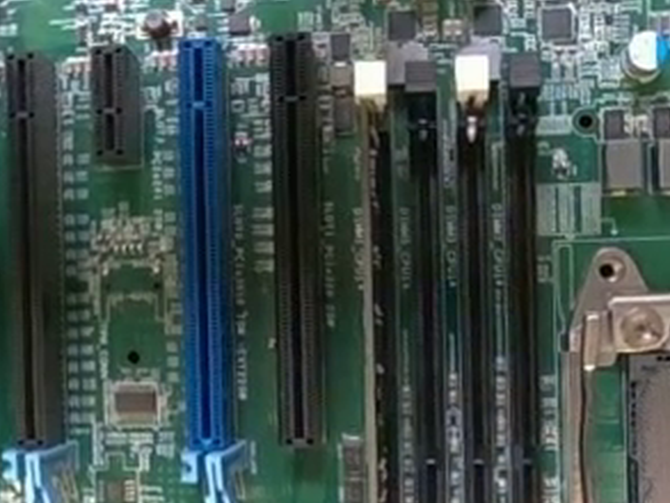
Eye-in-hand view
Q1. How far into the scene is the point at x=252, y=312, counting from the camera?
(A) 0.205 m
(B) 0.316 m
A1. A

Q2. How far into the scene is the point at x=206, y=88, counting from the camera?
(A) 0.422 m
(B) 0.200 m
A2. B

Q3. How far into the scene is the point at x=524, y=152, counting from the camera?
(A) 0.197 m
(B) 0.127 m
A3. A

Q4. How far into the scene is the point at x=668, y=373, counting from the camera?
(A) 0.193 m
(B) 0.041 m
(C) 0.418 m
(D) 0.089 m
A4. A

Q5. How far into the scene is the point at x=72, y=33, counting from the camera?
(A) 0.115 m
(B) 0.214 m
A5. B

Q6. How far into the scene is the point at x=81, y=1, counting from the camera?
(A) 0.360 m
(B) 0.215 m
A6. B

